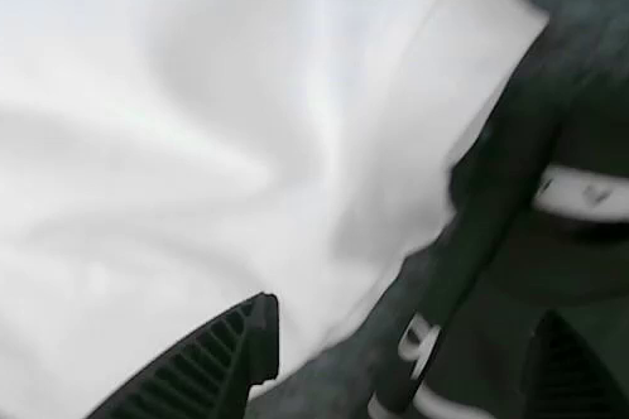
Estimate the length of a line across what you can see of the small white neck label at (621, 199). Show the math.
True span ≈ 1.1 cm
Edge pixels: (620, 221), (624, 178)
Span in pixels = √((624 − 620)² + (221 − 178)²) = 43 px
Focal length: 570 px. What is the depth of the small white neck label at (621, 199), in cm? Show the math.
Distance = focal length × true span / span in pixels = 570 × 1.1 / 43 = 14.6 cm
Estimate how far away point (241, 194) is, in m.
0.161
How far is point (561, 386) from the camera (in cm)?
9.8
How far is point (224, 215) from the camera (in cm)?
16.4
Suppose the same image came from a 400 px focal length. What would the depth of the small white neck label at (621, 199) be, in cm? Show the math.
Distance = focal length × true span / span in pixels = 400 × 1.1 / 43 = 10.2 cm
